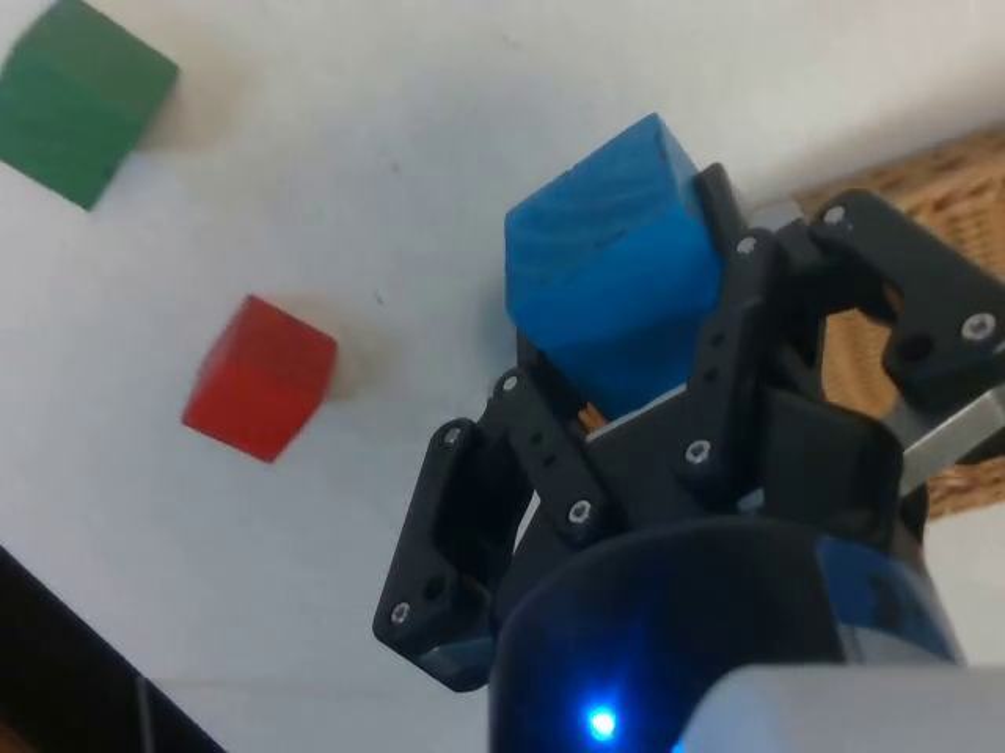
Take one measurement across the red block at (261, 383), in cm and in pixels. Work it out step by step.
Real size ≈ 6.7 cm
Edge pixels: (229, 444), (296, 319)
Size in pixels = √((296 − 229)² + (444 − 319)²) = 142 px
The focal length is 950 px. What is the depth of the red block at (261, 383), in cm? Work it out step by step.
Depth = focal length × real size / size in pixels = 950 × 6.7 / 142 = 44.8 cm
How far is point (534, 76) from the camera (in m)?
0.385
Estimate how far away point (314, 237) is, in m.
0.435
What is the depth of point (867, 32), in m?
0.372
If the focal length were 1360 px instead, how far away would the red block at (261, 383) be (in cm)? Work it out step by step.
Depth = focal length × real size / size in pixels = 1360 × 6.7 / 142 = 64.2 cm
